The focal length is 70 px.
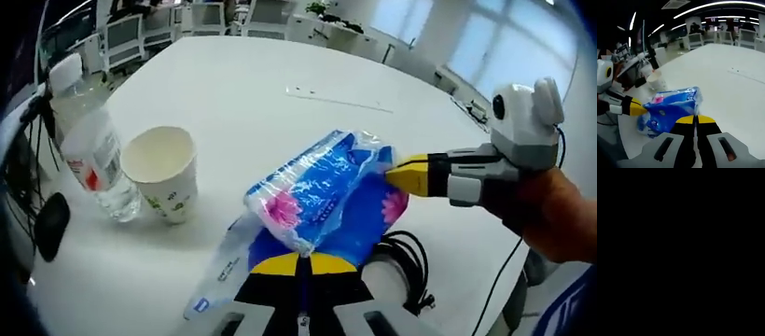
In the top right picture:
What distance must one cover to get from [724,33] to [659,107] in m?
2.457

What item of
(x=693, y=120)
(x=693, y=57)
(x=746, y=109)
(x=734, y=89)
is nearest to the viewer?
(x=693, y=120)

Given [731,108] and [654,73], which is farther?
[654,73]

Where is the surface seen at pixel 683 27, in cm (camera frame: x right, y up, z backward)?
(-1.3, 315.8, -325.7)

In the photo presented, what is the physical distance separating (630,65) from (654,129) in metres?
0.424

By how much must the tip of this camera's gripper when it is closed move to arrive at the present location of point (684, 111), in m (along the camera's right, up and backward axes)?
(-0.026, -0.001, -0.011)

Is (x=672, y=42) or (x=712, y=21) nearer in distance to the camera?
(x=712, y=21)

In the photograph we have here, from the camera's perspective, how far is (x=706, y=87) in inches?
10.33

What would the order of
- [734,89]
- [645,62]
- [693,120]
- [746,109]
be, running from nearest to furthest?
[693,120]
[746,109]
[734,89]
[645,62]

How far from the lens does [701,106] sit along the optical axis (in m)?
0.211

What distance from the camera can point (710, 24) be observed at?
234.4cm

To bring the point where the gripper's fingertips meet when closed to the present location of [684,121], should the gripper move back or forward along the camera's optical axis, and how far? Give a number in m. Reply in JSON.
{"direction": "back", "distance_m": 0.040}

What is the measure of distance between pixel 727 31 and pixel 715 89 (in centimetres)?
230.4

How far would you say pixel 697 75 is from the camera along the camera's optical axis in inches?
13.50

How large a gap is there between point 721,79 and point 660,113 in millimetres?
259

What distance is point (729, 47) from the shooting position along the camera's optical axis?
600 mm

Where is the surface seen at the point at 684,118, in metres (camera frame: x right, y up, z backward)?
(0.004, -0.048, -0.095)

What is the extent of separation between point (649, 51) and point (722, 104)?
2.095 feet

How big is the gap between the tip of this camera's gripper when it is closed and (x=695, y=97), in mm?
32

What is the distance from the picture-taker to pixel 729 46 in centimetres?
60.9

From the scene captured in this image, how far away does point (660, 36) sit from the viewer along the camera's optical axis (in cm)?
366.9

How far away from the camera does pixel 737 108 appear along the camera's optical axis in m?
0.156

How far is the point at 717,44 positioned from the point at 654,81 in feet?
2.928

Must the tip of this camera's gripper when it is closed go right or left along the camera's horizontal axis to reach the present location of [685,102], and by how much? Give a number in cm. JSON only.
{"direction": "left", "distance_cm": 2.4}

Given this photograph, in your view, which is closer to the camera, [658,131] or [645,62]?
[658,131]

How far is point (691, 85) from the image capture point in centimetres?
29.8

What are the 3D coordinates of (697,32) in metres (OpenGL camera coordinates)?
(0.462, 1.725, -1.999)
